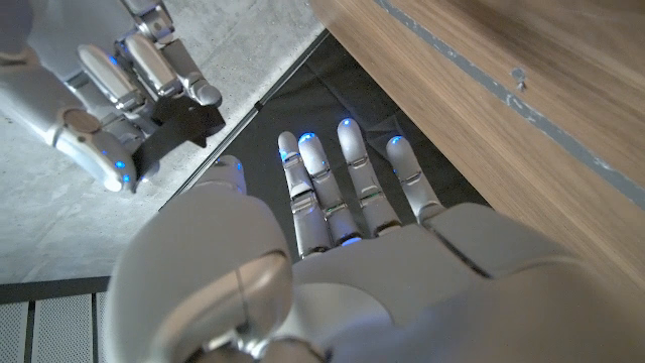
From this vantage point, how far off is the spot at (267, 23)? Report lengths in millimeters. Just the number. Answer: 663
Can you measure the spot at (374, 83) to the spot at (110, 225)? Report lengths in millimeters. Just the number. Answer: 1138
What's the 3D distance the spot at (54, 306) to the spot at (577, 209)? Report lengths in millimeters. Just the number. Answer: 1641
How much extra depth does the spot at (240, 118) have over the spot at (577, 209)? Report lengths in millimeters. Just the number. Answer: 612
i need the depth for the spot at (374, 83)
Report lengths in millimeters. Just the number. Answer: 632
